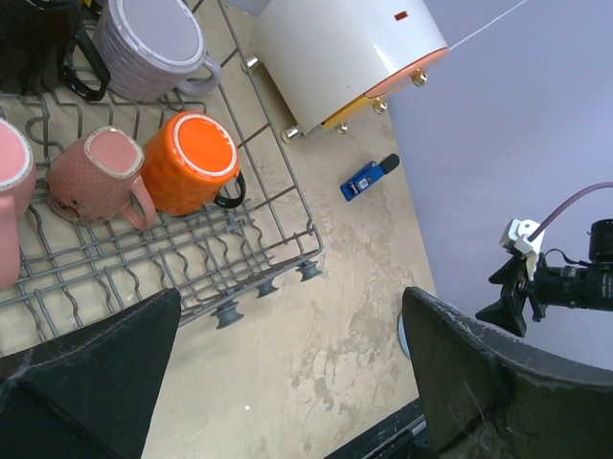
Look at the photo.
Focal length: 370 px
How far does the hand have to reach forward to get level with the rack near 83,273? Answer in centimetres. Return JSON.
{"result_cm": 12.7}
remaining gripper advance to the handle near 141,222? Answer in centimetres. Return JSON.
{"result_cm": 17.0}
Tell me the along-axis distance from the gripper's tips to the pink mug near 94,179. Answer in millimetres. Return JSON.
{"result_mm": 152}
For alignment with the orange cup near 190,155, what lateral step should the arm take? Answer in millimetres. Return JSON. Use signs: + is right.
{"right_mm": -107}
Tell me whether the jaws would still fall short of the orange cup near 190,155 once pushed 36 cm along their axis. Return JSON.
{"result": false}
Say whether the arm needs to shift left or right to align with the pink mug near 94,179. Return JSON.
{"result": "left"}
